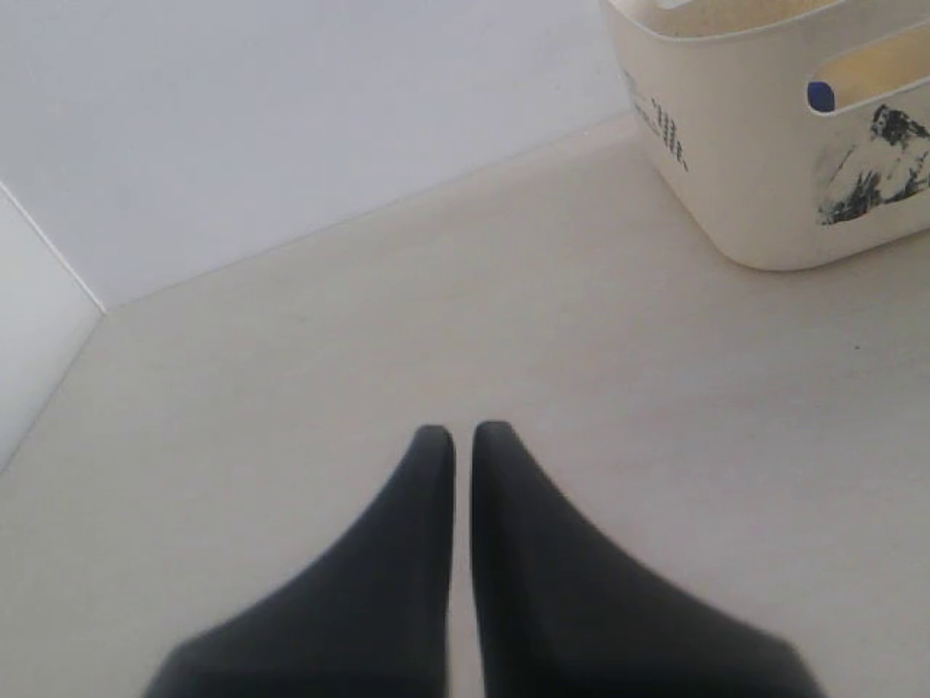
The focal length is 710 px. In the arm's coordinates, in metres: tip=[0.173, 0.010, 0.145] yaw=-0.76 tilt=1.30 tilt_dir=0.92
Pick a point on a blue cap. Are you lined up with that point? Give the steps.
Blue cap: at (820, 98)
Spot straight below the gripper: below the picture
Error right in the picture: about 0.153 m
Error up in the picture: about 0.276 m
Picture right, in the arm's axes = (cos(yaw), sin(yaw)) = (cos(-0.76), sin(-0.76)) = (0.725, -0.689)
Picture up, in the arm's axes = (-sin(yaw), cos(yaw)) = (0.689, 0.725)
Move = error right * picture right + error up * picture up = 0.153 * (0.725, -0.689) + 0.276 * (0.689, 0.725) = (0.301, 0.095) m
New position = tip + move = (0.173, 0.010) + (0.301, 0.095) = (0.474, 0.105) m
Length of the move = sqrt(0.301^2 + 0.095^2) = 0.316 m
Lined up (within 0.02 m)? 0.316 >= 0.02, so no
